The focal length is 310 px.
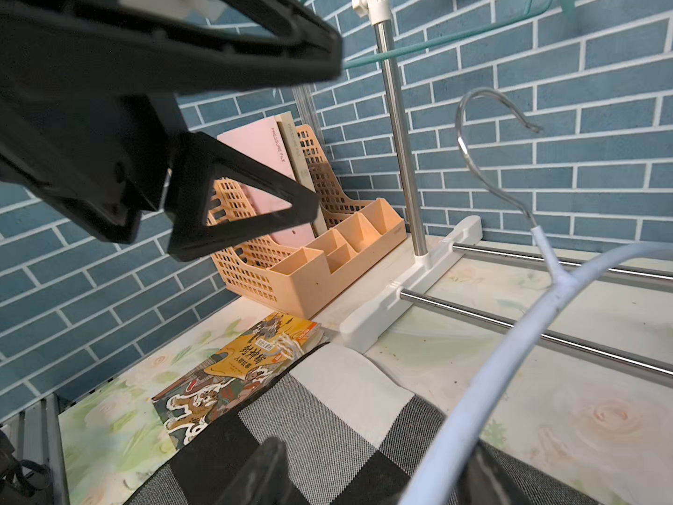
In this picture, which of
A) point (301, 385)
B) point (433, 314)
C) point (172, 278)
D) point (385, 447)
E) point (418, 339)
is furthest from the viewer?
point (172, 278)

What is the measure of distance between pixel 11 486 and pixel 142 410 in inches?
5.71

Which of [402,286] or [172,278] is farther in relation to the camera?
[172,278]

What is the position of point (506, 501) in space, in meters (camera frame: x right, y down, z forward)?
(0.036, 0.049, 0.061)

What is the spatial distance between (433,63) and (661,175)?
0.406 meters

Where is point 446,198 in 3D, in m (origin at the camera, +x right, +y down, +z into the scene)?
(0.251, -0.112, 0.701)

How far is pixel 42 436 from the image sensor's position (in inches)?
20.33

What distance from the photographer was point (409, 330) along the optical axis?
469 millimetres

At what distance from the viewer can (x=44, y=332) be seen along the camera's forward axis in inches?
23.65

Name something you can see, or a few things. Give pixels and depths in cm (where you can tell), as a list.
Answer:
- pink folder (255, 145): 62.4 cm
- picture book (240, 366): 49.1 cm
- pale blue hanger (493, 361)

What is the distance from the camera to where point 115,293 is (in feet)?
2.162

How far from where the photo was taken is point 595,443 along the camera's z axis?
0.854ft

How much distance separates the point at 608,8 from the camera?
40.2cm

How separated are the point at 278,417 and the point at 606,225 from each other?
1.911 feet

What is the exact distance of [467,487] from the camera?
72 mm

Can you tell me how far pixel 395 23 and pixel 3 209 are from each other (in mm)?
732

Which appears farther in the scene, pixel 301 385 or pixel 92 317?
pixel 92 317

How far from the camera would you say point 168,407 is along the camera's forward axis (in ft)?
1.532
